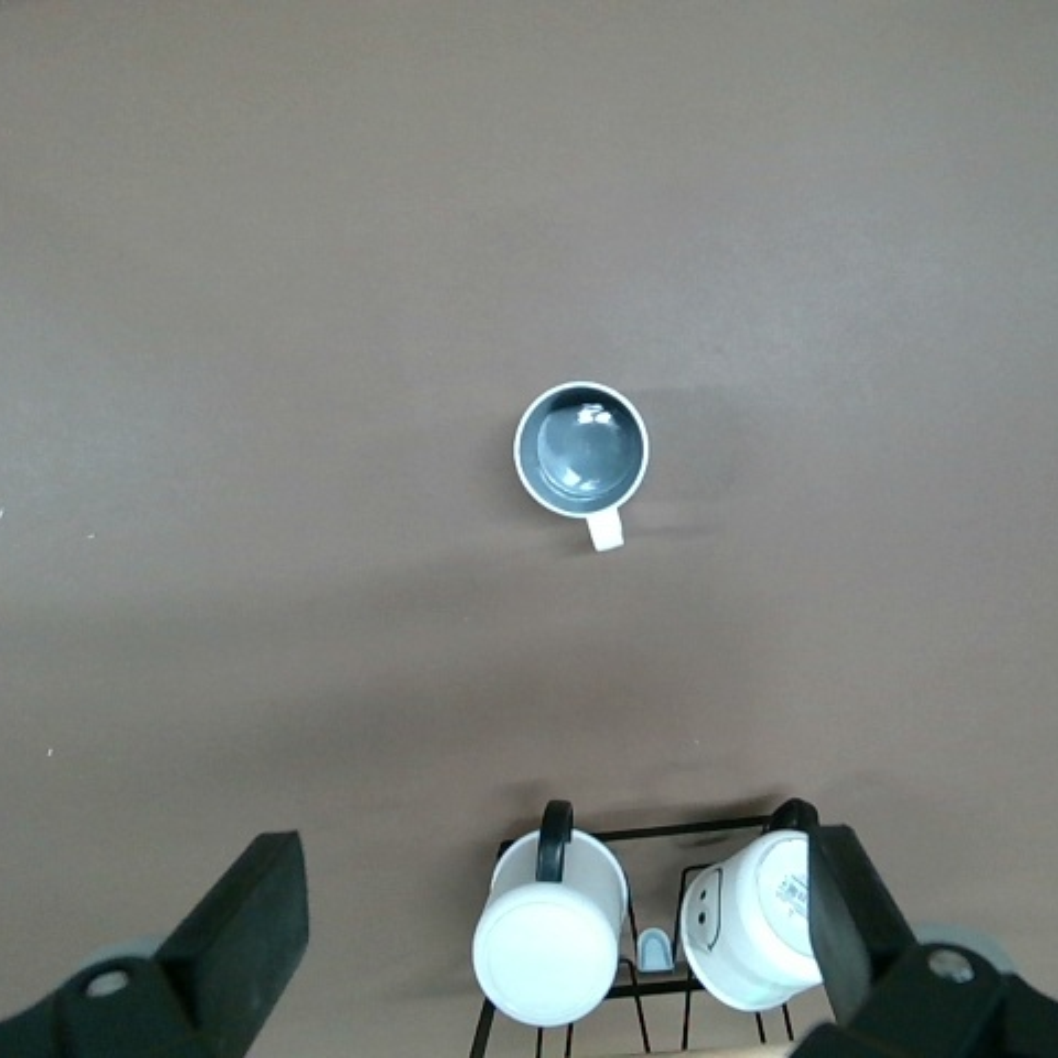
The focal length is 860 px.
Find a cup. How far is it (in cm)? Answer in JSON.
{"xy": [580, 435], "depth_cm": 60.0}
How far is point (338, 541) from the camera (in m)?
0.63
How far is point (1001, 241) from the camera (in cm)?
59.3
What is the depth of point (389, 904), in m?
0.67
